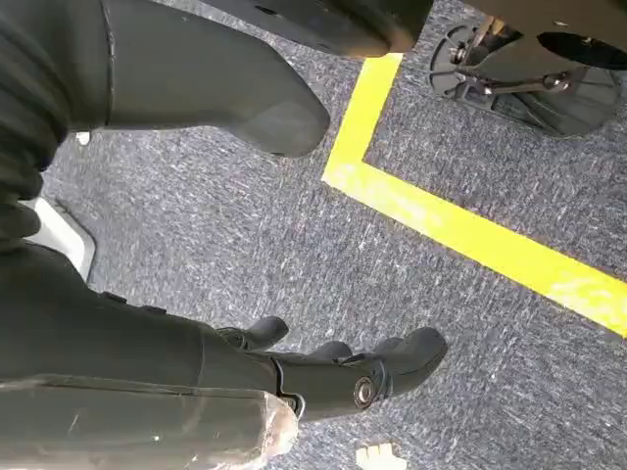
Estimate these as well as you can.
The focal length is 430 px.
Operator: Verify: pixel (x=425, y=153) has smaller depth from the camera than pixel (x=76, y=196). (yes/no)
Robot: yes
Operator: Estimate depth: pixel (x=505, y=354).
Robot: 62.6 centimeters
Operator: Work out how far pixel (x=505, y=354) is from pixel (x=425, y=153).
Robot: 33.4 centimeters
